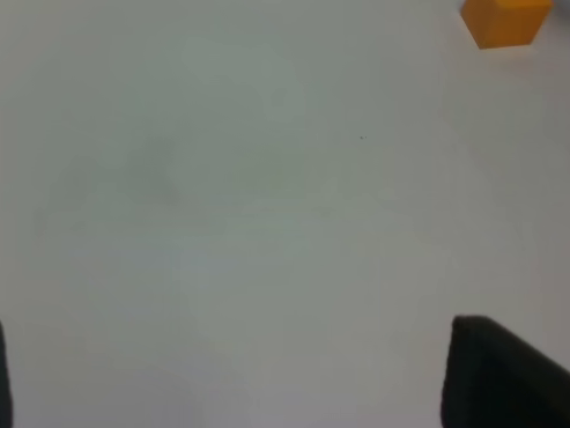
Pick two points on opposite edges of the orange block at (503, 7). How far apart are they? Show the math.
True size ≈ 6.1 cm
Opposite edges: (461, 10), (552, 4)
Size in the image = √((552 - 461)² + (10 - 4)²) = 91 px
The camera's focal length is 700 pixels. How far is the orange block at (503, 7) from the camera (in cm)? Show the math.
Depth = focal length × true size / size in the image = 700 × 6.1 / 91 = 46.9 cm
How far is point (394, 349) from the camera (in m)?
0.36
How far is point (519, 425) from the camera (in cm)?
9.7
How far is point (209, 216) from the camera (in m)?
0.41
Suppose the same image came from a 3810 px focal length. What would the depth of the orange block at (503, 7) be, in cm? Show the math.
Depth = focal length × true size / size in the image = 3810 × 6.1 / 91 = 255.4 cm
